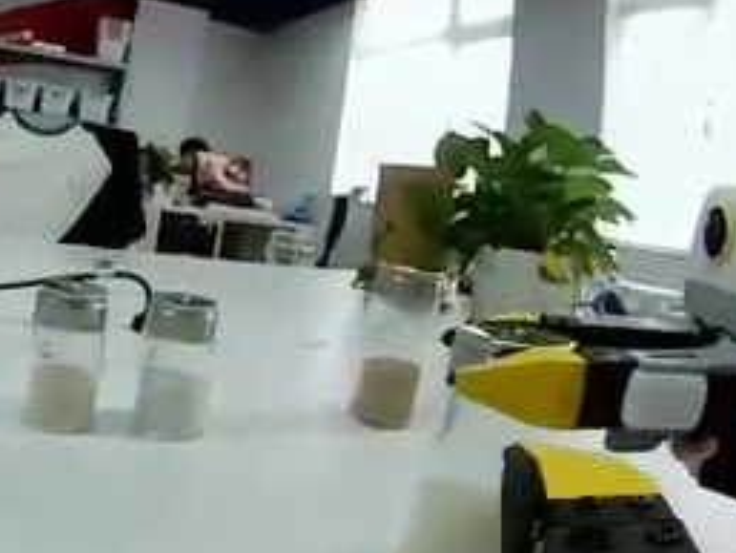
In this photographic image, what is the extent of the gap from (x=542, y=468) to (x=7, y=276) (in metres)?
0.752

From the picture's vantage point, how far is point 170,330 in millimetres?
345

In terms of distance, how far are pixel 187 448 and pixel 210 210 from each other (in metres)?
2.831

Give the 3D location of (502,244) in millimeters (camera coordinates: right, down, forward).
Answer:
(228, -47, 1001)

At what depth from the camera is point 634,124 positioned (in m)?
2.478

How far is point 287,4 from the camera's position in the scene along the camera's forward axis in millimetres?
4954

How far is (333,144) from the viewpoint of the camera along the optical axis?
4402 millimetres

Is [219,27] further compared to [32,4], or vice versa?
[219,27]

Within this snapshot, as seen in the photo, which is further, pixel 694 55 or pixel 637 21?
pixel 637 21

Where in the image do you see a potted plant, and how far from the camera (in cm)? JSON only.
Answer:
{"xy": [525, 199], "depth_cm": 95.5}

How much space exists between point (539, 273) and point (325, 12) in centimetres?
422.8

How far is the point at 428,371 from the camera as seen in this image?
2.155 ft

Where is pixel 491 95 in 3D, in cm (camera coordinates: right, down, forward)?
(71.7, -96.1, 321.4)

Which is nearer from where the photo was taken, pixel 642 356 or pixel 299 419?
pixel 642 356

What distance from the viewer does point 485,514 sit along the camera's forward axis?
0.786 feet

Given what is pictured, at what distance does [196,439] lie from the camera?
36.8 cm

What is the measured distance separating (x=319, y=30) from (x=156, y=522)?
4872mm

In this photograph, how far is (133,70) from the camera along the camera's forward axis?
4.662m
